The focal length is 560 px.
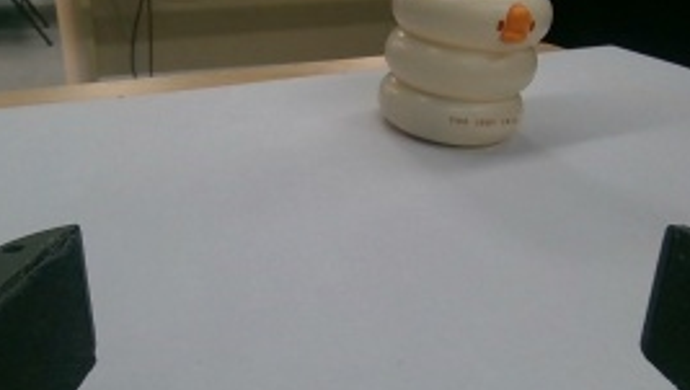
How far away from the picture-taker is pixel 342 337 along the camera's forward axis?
0.220 m

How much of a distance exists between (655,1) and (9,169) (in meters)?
1.093

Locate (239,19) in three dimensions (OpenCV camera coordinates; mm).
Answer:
(-312, -510, 1658)

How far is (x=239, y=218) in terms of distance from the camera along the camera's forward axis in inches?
11.36

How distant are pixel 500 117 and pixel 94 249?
0.266 metres

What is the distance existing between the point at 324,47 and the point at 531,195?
5.126ft

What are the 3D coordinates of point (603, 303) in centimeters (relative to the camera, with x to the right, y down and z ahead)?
(11.7, 5.0, 25.9)

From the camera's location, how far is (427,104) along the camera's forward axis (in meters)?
0.385

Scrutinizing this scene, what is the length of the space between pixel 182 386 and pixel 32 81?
2744 mm

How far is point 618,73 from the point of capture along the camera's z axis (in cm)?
61.8

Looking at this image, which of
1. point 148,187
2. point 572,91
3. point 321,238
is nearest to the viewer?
point 321,238

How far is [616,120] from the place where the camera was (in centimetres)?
49.2

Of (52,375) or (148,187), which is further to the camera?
(148,187)

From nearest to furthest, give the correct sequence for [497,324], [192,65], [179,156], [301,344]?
[301,344] < [497,324] < [179,156] < [192,65]

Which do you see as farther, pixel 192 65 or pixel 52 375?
pixel 192 65

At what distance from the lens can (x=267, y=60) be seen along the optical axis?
5.760 ft

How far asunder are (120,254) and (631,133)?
0.402 metres

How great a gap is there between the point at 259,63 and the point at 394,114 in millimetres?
1424

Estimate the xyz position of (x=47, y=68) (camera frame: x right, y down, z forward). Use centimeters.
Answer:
(-144.2, -61.3, 266.8)

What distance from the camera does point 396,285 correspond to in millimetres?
254

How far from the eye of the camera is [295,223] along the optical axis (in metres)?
0.291

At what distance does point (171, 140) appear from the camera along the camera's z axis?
0.365 meters

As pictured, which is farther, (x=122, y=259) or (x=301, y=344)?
(x=122, y=259)
